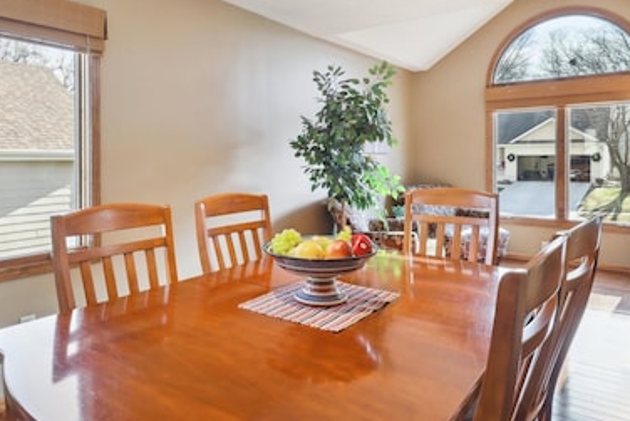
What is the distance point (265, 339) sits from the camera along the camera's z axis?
4.02 feet

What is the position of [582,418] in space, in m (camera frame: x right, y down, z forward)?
(1.27, 0.98, 2.56)

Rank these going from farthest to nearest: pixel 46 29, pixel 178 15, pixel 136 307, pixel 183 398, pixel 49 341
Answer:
pixel 178 15 > pixel 46 29 > pixel 136 307 > pixel 49 341 > pixel 183 398

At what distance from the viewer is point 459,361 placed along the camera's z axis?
1148mm

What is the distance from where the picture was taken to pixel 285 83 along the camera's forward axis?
396 centimetres

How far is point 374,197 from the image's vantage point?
169 inches

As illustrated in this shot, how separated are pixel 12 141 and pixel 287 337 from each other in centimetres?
192

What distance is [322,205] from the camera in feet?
15.1

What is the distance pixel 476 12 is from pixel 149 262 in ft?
17.3

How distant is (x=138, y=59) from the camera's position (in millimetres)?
2712

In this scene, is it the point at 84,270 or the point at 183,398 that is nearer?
the point at 183,398

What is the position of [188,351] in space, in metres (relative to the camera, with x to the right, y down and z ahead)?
(-0.30, 0.32, 1.14)

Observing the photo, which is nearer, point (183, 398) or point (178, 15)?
point (183, 398)

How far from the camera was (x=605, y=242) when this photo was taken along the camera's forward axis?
5631 millimetres

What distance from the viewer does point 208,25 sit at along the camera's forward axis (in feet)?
10.4

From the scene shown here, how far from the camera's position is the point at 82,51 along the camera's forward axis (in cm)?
240

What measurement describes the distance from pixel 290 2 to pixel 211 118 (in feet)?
3.34

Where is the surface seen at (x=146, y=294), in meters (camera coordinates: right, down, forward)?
(-0.56, 0.27, 1.56)

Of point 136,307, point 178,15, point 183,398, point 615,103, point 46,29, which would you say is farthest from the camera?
point 615,103

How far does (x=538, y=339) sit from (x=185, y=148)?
8.28ft

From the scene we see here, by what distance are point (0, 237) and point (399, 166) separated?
4956 millimetres

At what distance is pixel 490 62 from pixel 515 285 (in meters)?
6.01

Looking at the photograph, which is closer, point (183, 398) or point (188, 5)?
point (183, 398)
